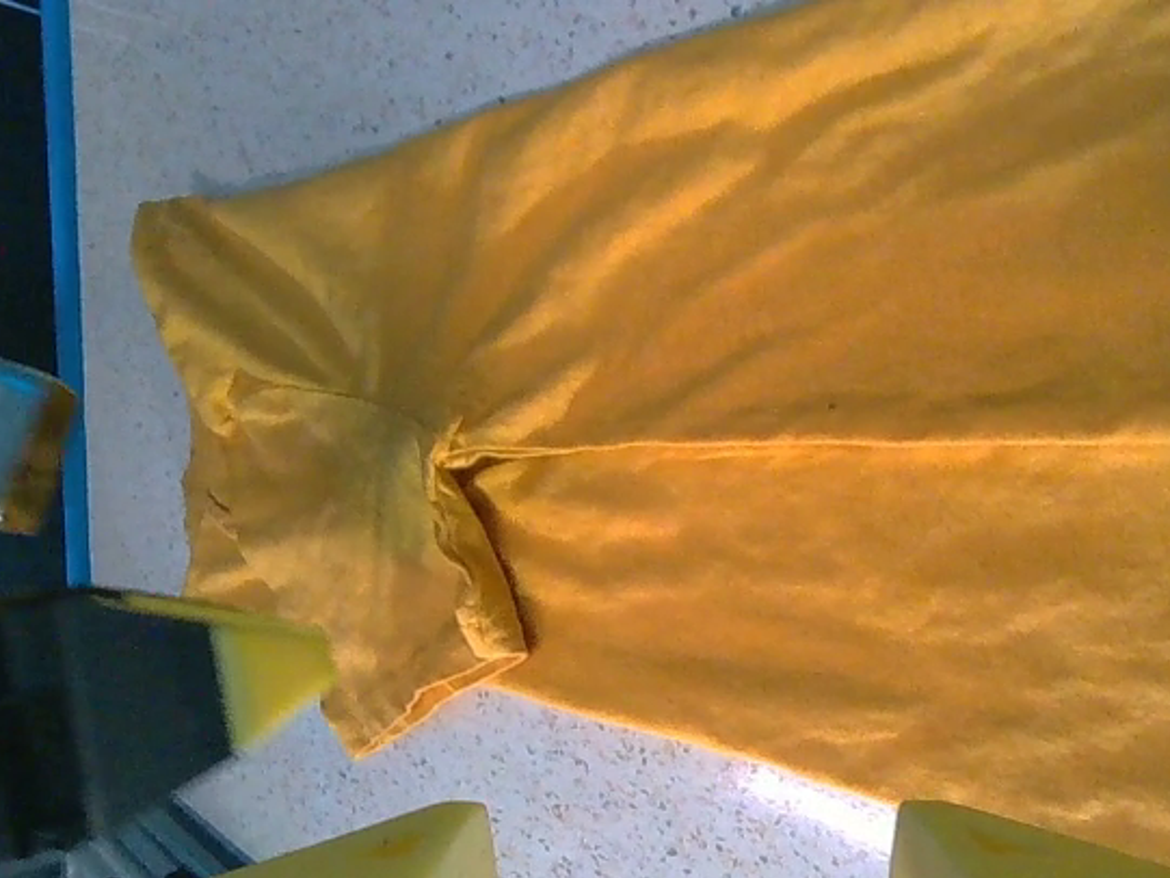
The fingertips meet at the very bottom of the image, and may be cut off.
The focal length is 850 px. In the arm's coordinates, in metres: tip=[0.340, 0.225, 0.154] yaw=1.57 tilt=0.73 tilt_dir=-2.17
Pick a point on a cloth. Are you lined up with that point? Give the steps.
Cloth: at (840, 390)
Going straight down, the gripper lands at: (1029, 636)
Gap right in the image ≈ -0.049 m
Gap up in the image ≈ 0.061 m
Image right, in the arm's axes = (cos(yaw), sin(yaw)) = (cos(1.57), sin(1.57)) = (0.001, 1.000)
Image up, in the arm's axes = (-sin(yaw), cos(yaw)) = (-1.000, 0.001)
Move = gap right * image right + gap up * image up = -0.049 * (0.001, 1.000) + 0.061 * (-1.000, 0.001) = (-0.061, -0.049) m
New position = tip + move = (0.340, 0.225) + (-0.061, -0.049) = (0.279, 0.176) m
Distance to move = sqrt((-0.061)^2 + (-0.049)^2) = 0.078 m
Lined up (within 0.02 m)? 0.078 >= 0.02, so no
